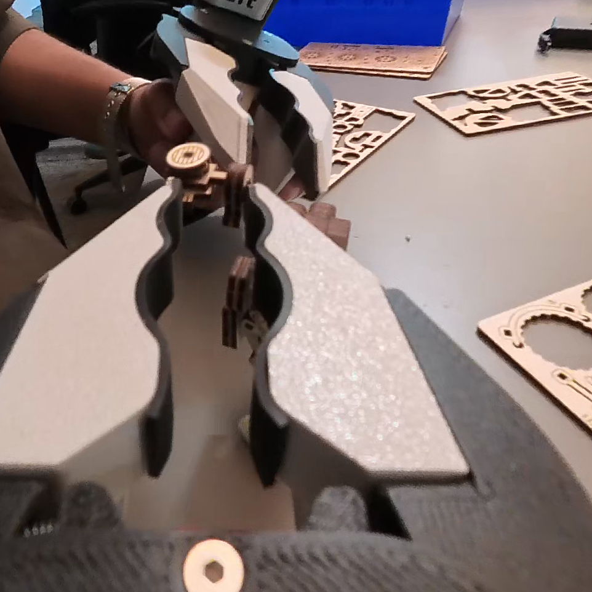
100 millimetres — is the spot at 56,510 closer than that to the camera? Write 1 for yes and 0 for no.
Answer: 1
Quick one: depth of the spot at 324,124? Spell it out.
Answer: two hundred fourteen millimetres
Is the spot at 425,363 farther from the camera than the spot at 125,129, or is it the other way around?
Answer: the spot at 125,129
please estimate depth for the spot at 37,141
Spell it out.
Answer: four hundred fifteen millimetres
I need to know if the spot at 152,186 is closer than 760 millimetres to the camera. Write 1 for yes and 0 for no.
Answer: 1
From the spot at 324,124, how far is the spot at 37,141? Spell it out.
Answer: three hundred thirty-one millimetres
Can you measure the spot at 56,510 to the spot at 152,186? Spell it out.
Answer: three hundred thirty-three millimetres
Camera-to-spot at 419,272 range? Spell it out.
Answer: two hundred ninety-three millimetres
